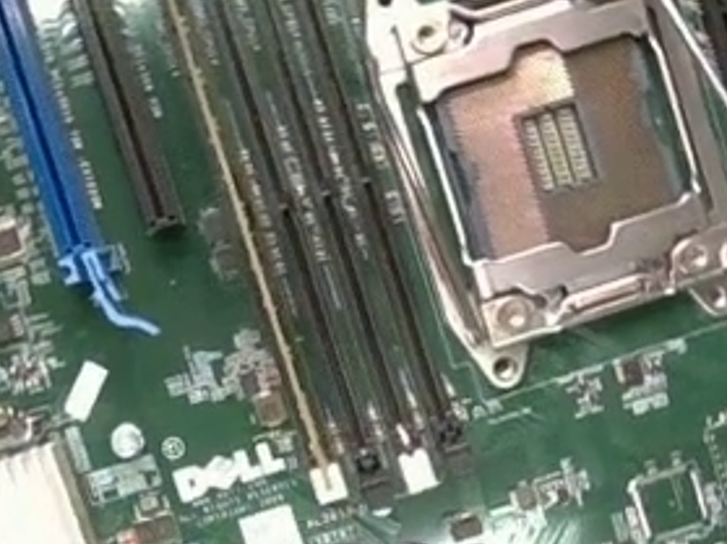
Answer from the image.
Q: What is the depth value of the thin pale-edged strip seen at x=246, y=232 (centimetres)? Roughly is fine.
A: 24 cm
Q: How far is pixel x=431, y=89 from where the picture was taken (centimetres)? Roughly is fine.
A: 25 cm
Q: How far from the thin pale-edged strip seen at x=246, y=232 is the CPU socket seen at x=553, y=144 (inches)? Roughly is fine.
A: 3 in
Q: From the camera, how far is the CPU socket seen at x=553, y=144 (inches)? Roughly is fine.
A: 10 in
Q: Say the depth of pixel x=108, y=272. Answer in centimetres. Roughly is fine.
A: 24 cm
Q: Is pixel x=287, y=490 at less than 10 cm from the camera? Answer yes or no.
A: No
